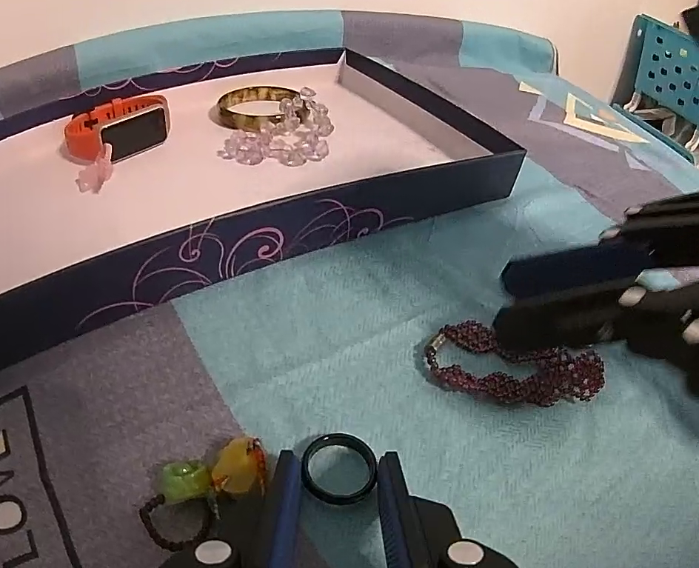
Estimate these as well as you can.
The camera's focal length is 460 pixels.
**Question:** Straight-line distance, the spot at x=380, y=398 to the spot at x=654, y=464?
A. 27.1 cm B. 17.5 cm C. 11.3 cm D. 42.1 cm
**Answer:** C

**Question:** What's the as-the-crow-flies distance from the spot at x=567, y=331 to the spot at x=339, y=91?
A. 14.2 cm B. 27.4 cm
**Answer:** B

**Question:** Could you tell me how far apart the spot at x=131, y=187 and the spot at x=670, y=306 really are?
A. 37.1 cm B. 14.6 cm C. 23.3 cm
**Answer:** C

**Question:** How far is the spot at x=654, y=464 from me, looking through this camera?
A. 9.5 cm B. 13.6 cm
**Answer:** B

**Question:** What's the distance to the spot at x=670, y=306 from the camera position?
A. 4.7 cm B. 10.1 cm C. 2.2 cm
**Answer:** B

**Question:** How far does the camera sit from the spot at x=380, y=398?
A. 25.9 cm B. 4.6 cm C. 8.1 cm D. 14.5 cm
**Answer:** D

